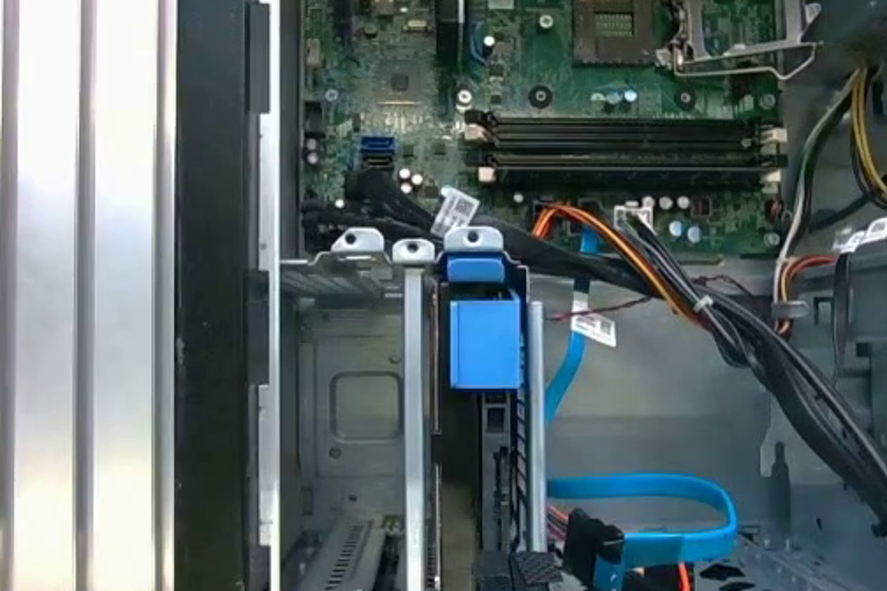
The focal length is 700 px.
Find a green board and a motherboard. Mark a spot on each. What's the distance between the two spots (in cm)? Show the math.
Green board: at (382, 83), depth ≈ 35.0 cm
Motherboard: at (495, 27), depth ≈ 35.4 cm
Difference in the image plane ≈ 6.4 cm
Depth difference = 35.4 - 35.0 = 0.4 cm
Total distance = √(difference in the image plane² + depth difference²) = √(6.4² + 0.4²) = 6.4 cm
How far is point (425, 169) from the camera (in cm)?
34.9
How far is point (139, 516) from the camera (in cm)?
35.3
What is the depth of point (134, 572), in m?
0.351
